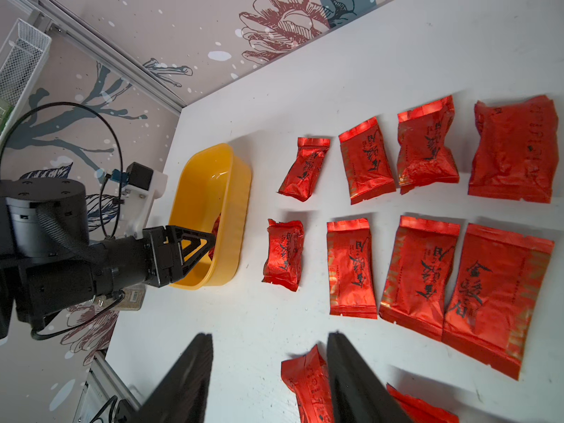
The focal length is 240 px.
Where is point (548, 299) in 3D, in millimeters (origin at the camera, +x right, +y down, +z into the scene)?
(213, 66, 206)

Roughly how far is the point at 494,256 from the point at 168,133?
0.833 meters

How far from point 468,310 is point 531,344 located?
0.139 feet

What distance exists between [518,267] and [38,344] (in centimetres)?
87.8

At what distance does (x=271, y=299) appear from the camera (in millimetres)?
350

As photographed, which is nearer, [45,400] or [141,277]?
[141,277]

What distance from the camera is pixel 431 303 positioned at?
0.767 feet

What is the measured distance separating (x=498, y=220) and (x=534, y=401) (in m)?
0.134

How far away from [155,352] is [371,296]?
1.465ft

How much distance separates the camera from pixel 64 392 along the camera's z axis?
56.5 cm

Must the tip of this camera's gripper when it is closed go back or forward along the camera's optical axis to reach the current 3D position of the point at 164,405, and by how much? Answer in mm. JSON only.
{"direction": "back", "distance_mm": 35}

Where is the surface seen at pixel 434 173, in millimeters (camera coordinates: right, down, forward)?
(156, -37, 256)

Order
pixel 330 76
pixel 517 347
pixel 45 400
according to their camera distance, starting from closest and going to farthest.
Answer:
pixel 517 347 < pixel 330 76 < pixel 45 400

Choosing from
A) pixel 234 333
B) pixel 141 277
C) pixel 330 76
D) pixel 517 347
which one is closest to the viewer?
pixel 517 347

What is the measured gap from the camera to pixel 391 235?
0.934ft

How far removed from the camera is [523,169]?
219 mm

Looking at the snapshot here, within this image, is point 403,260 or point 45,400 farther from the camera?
point 45,400

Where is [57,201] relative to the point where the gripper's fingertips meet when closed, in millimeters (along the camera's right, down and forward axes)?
(-180, -58, 89)

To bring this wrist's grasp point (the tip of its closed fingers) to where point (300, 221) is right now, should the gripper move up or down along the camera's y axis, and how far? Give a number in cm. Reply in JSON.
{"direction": "up", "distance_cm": 3.7}

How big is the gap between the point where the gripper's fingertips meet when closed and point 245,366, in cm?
29.8

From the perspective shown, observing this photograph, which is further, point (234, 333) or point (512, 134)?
point (234, 333)

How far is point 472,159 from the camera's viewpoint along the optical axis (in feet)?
0.856

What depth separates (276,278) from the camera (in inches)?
13.33

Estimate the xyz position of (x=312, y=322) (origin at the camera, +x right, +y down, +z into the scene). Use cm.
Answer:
(3.8, 13.2, 30.7)

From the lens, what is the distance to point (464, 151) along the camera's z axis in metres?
0.267

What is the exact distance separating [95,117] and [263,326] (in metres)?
0.684

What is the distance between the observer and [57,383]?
55.6cm
